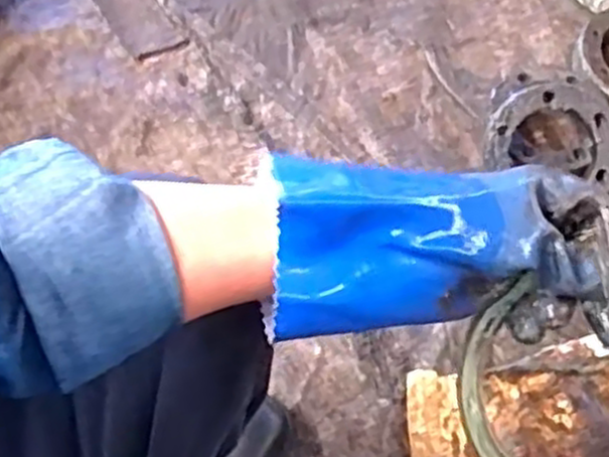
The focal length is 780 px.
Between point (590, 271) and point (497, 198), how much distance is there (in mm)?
65

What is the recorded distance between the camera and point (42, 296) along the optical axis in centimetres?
35.7

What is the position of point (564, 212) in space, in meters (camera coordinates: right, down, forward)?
(0.139, -0.009, 0.409)

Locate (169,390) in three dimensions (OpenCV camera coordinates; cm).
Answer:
(-7.4, 9.0, 44.3)

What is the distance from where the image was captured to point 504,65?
1020mm

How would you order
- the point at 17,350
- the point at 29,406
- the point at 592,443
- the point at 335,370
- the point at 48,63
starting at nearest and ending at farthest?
the point at 17,350 < the point at 29,406 < the point at 592,443 < the point at 335,370 < the point at 48,63

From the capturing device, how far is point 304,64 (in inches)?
41.48

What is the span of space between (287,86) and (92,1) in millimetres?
294

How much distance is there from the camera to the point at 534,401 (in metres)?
0.776

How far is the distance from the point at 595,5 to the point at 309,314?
2.741ft

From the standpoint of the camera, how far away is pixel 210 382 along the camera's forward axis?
0.453 meters

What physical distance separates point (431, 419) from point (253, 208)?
1.594 ft

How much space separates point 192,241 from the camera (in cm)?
38.4

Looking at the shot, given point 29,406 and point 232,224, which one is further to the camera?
point 29,406

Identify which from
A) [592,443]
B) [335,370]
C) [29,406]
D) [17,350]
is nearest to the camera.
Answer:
[17,350]

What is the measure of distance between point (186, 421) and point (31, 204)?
6.48 inches

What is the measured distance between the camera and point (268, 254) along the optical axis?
38.2cm

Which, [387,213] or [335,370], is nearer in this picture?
[387,213]

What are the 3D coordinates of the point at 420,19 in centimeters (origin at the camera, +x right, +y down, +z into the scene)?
(16.0, -28.6, 107.8)

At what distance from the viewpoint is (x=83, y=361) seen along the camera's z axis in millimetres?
378

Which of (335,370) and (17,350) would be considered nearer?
(17,350)

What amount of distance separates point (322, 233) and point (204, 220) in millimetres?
58

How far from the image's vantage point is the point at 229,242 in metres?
0.384
